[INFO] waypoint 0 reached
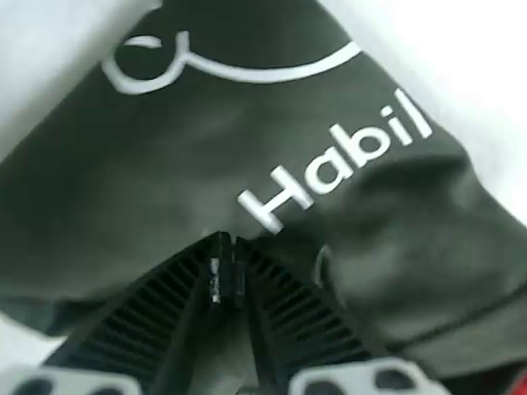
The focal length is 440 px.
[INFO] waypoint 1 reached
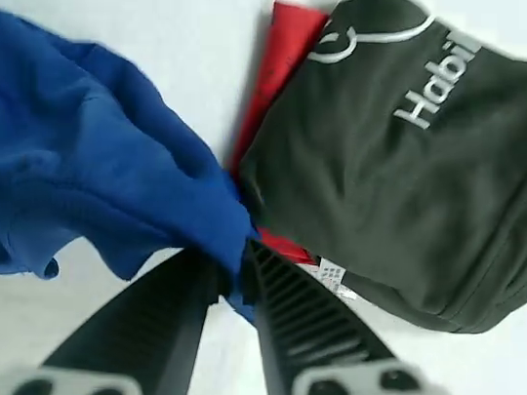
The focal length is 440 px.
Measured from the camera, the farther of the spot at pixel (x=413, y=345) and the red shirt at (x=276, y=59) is the spot at pixel (x=413, y=345).
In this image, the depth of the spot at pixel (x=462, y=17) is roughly 11.3 in.
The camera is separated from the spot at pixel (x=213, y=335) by 10.0 in.
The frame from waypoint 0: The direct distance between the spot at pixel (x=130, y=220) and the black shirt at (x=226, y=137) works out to 1.7 in.
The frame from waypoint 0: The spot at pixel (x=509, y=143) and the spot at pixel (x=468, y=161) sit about 1.4 in from each other.
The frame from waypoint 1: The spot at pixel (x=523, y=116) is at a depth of 9.4 in.
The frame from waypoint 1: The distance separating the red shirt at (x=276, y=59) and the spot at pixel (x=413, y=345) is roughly 7.6 in.
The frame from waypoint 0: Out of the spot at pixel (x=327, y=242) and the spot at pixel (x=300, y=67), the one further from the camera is the spot at pixel (x=327, y=242).
